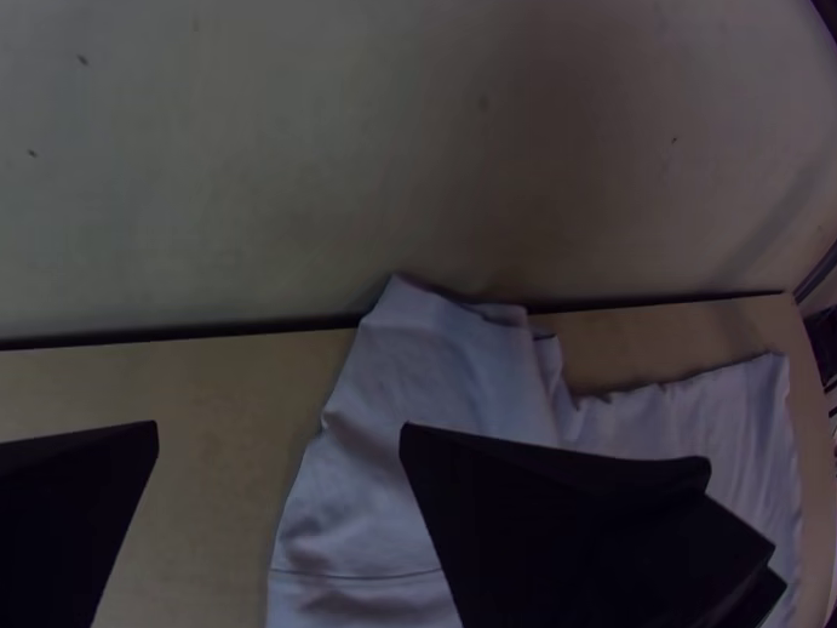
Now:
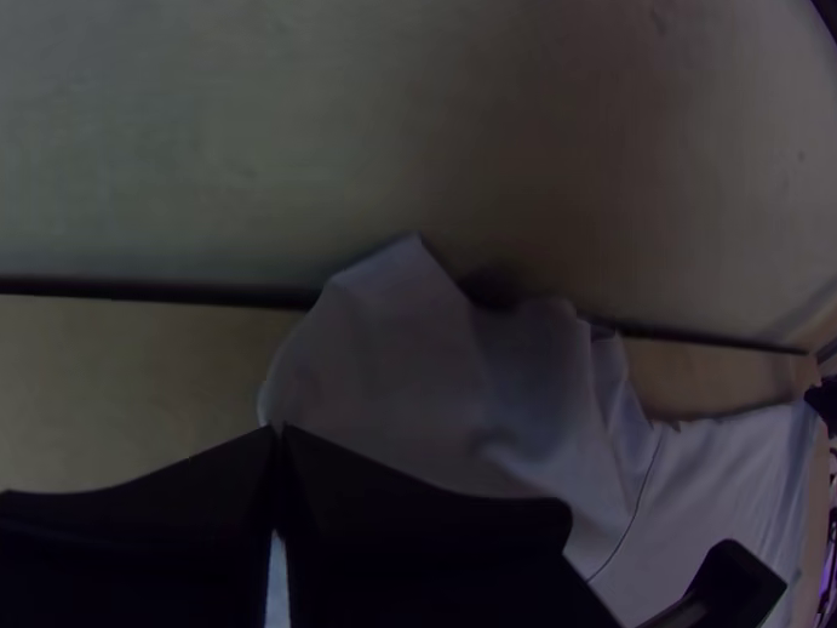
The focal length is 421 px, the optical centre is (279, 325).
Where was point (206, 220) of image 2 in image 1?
[215, 285]
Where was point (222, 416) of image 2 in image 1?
[241, 408]
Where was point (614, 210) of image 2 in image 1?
[490, 232]
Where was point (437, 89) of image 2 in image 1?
[336, 195]
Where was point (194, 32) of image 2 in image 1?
[196, 189]
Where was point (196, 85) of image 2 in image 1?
[201, 215]
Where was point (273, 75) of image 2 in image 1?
[242, 205]
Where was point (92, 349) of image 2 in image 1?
[149, 377]
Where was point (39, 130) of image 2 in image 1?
[106, 243]
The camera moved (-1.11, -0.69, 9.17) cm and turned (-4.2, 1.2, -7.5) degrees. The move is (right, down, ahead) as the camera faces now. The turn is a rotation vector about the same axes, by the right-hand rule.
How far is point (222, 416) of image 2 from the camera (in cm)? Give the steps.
In image 1: (241, 408)
Lens distortion: small
Without the rotation = (241, 408) rotated by (4.2, -1.2, 7.5) degrees = (224, 370)
Parallax in y = 370 - 416 = -46 px
Pixels from centre = 370 - 325 = 45 px
Depth = (focal length * move down - pixels from centre * move ahead) / parallax = (421 * (-0.69) - 45 * 9.17) / (-46) = (-290.49 - 412.65) / (-46) = -703.14 / (-46) = 15.3 cm
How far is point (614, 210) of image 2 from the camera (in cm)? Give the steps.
In image 1: (490, 232)
Lens distortion: too large to triangulate
Depth: about 12.5 cm
